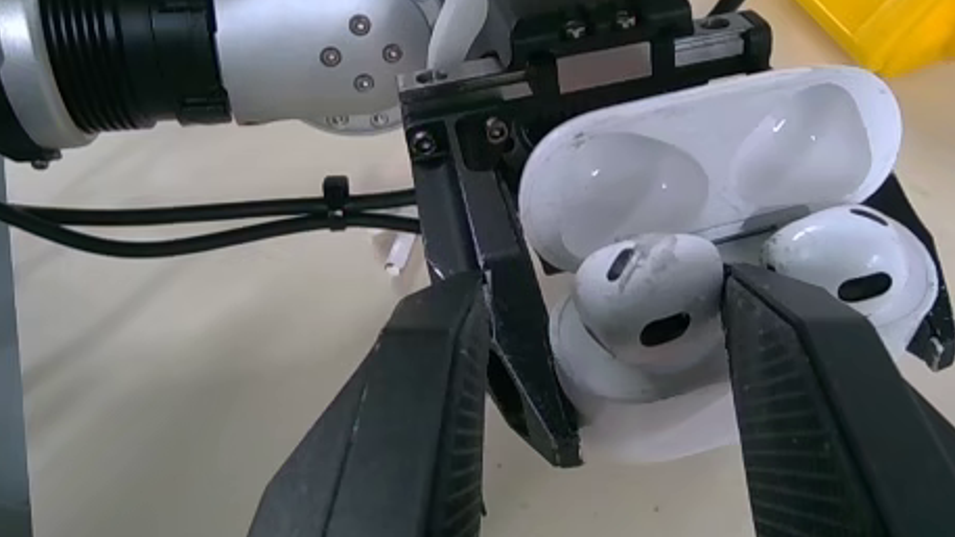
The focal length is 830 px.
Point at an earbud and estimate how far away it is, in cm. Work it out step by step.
Location: (650, 289)
Edge pixels: (647, 237), (647, 368)
Size in pixels = 368 - 237 = 131 px
Actual size ≈ 1.8 cm
Depth = focal length · actual size / size in pixels = 830 · 1.8 / 131 = 11.4 cm
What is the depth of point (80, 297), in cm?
30.0
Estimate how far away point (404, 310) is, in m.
0.084
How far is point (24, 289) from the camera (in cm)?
30.3
